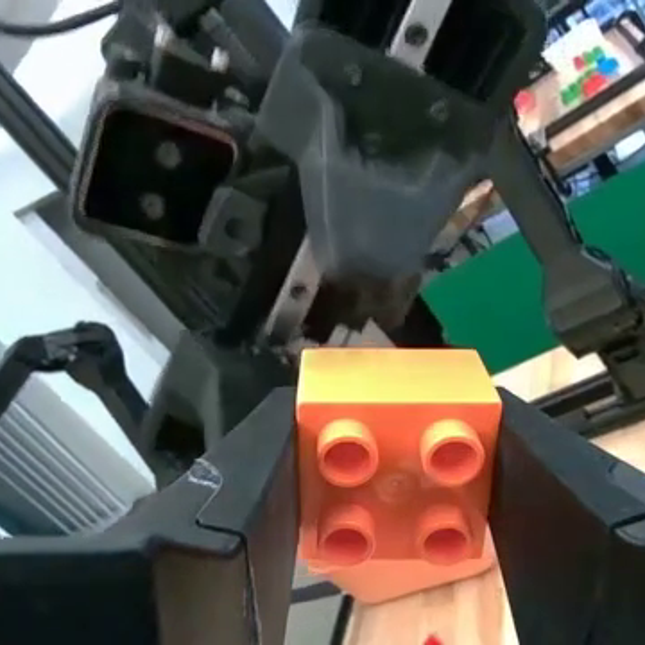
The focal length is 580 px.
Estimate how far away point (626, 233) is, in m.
1.43
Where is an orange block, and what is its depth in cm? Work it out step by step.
Location: (396, 405)
Edge pixels: (398, 350), (398, 559)
Apparent size = 559 - 350 = 209 px
Real size ~ 3.5 cm
Distance from the camera = focal length * real size / apparent size = 580 * 3.5 / 209 = 9.7 cm
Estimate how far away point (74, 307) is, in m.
4.35
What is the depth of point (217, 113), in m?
0.18
